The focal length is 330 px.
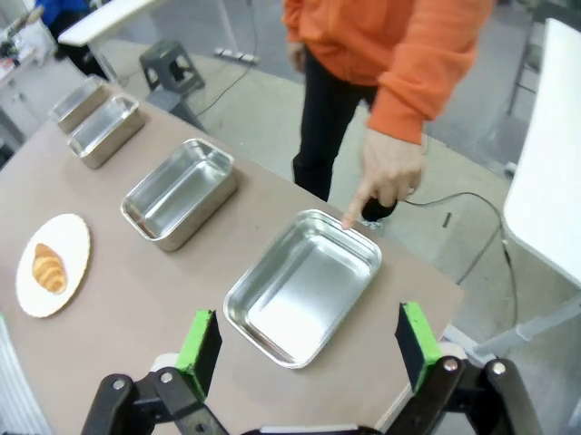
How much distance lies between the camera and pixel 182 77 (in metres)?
2.172

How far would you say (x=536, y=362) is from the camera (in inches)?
37.75

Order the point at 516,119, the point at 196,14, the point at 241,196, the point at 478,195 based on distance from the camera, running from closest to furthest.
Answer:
the point at 241,196 < the point at 478,195 < the point at 516,119 < the point at 196,14

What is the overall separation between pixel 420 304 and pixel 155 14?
177.40 inches

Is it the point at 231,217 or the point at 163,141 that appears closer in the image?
the point at 231,217

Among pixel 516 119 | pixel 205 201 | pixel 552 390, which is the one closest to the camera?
pixel 205 201

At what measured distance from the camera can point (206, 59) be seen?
2439 millimetres

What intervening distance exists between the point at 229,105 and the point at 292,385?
197.3cm

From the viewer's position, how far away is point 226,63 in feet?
7.645

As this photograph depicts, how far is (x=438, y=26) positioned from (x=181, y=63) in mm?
2481

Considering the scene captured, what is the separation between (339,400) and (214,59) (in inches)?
105.13

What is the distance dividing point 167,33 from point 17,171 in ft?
9.446

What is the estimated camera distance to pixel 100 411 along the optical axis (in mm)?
71

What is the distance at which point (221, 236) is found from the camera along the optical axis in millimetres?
495

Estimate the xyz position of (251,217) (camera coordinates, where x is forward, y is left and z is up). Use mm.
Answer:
(505, 61, 11)

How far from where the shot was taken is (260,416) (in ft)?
1.155

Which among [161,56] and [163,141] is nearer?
[163,141]

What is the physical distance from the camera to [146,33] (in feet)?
9.947

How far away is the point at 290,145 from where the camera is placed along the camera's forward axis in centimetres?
175.0

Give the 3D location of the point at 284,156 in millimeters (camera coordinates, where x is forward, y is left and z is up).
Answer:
(1717, 35, 359)

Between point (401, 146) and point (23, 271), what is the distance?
0.740 metres

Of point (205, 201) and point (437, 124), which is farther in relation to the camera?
point (437, 124)

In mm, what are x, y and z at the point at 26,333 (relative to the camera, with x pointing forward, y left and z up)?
(458, 508, -210)
